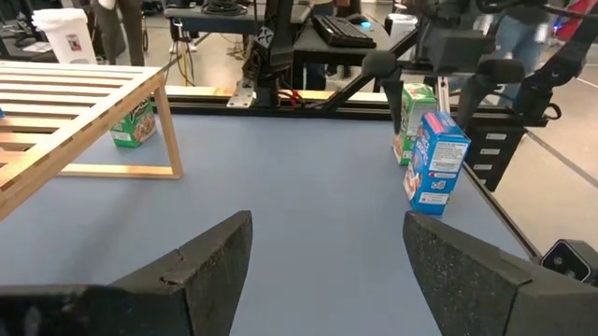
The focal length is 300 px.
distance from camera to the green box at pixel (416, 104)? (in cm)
~46.1 centimetres.
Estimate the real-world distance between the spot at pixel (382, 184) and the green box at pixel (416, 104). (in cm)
~13.4 centimetres.
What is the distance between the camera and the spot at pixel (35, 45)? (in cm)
~343.8 centimetres.
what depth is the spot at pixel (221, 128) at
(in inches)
~24.1 inches.
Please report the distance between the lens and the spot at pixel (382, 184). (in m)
~0.480 metres.
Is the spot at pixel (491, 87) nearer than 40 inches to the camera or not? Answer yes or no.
Yes.
